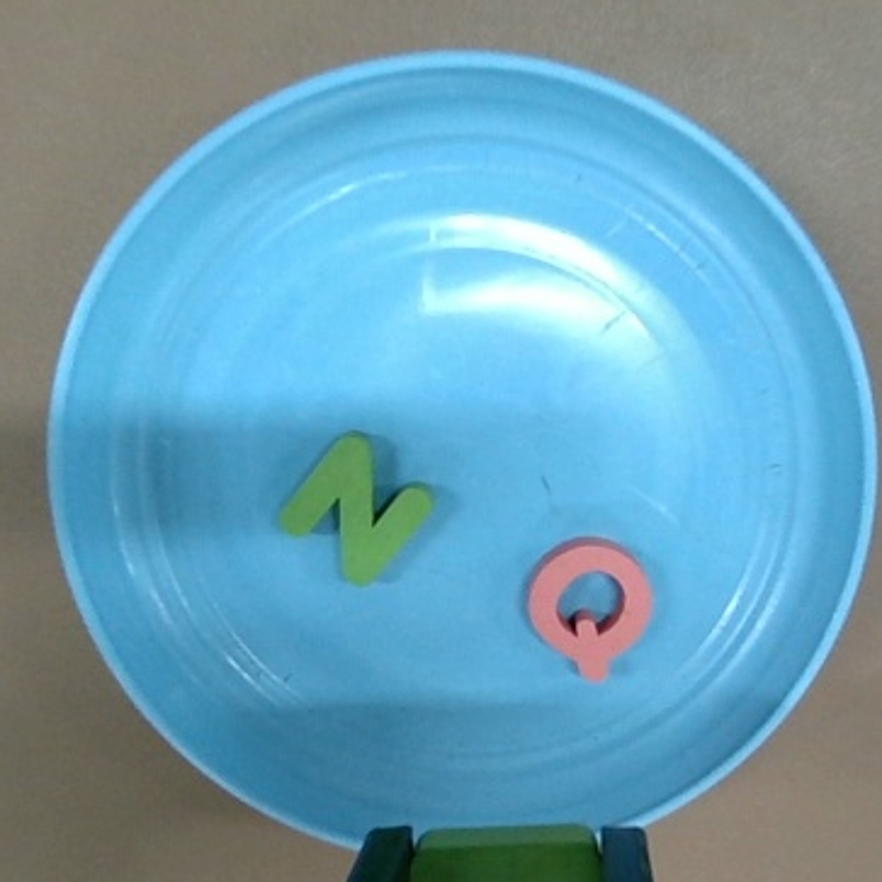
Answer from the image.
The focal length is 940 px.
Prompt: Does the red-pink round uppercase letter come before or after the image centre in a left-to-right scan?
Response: After

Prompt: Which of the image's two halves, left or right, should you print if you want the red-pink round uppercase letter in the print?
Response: Right

